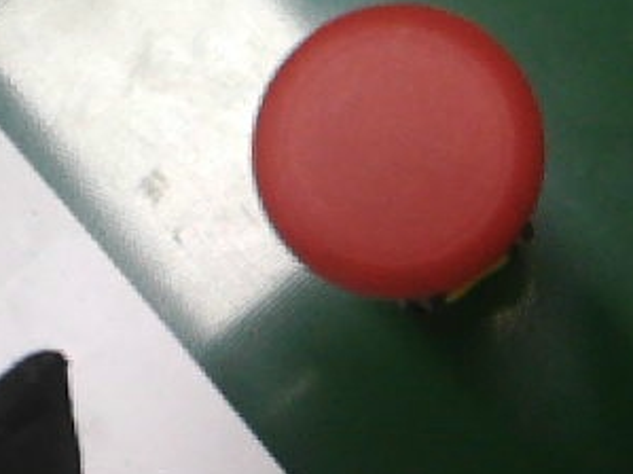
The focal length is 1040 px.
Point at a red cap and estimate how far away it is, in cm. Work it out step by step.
Position in the image: (396, 153)
Edge pixels: (363, 294), (434, 9)
Size in the image = √((434 − 363)² + (294 − 9)²) = 294 px
Actual size ≈ 2.9 cm
Depth = focal length × actual size ÷ size in the image = 1040 × 2.9 ÷ 294 = 10.3 cm
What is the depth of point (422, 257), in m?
0.098
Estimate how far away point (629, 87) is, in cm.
20.7
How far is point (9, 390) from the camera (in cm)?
10.2
